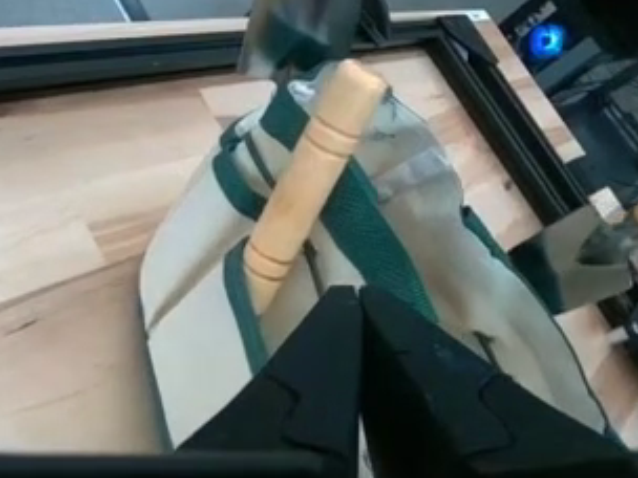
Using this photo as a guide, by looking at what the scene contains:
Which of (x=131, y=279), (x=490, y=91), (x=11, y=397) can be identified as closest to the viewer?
(x=11, y=397)

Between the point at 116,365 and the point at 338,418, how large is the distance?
26.5 centimetres

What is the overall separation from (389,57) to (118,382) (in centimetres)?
41.1

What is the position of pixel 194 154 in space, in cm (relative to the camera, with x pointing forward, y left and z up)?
(40.1, 7.5, 5.1)

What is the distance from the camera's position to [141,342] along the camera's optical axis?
32.2 centimetres

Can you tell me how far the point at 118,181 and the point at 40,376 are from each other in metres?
0.114

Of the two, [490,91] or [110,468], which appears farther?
[490,91]

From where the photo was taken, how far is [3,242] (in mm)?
301

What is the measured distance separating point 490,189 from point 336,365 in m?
0.558

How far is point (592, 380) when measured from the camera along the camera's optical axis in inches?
22.06

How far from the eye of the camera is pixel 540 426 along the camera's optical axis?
0.064m

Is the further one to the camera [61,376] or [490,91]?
[490,91]

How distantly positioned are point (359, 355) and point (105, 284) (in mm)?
266

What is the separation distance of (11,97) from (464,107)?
438 millimetres

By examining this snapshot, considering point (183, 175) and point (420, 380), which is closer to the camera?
point (420, 380)

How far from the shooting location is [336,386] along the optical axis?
0.072 m

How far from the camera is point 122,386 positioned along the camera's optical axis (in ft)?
1.008

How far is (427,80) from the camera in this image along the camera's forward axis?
63.4 centimetres

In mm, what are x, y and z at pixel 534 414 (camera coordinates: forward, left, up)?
(66, -21, -17)

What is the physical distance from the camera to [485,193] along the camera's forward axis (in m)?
0.601

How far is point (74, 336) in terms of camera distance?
30.3cm

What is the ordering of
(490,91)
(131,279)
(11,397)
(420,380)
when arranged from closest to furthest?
1. (420,380)
2. (11,397)
3. (131,279)
4. (490,91)

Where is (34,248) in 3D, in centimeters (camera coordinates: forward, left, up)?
(31.0, 13.2, -0.4)
